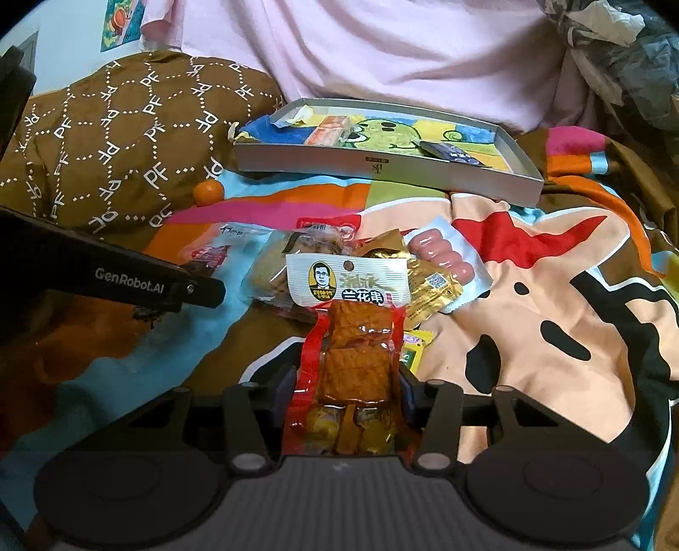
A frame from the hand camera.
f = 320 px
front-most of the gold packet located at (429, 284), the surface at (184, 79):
The gold packet located at (429, 284)
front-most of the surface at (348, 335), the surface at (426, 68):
The surface at (348, 335)
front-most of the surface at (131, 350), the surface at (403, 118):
The surface at (131, 350)
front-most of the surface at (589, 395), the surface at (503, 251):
The surface at (589, 395)
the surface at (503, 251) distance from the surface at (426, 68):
15.7 inches
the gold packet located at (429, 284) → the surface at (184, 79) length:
18.3 inches
